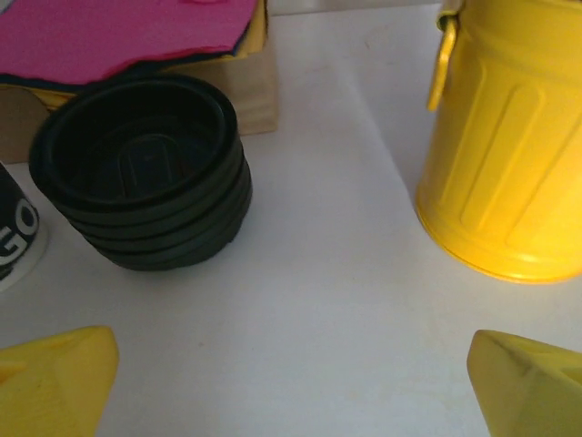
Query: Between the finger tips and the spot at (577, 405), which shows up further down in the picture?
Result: the spot at (577, 405)
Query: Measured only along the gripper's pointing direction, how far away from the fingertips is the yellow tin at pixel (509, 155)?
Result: 5.2 centimeters
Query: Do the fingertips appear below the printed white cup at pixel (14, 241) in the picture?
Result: yes
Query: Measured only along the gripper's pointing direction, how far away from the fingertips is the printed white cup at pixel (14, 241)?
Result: 8.8 centimeters
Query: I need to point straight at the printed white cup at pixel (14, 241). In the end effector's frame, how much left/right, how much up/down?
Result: left by 14.5 centimeters / down by 2.1 centimeters
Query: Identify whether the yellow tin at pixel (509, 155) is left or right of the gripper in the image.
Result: right
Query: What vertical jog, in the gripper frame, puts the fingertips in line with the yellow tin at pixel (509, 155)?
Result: up by 3.7 centimeters
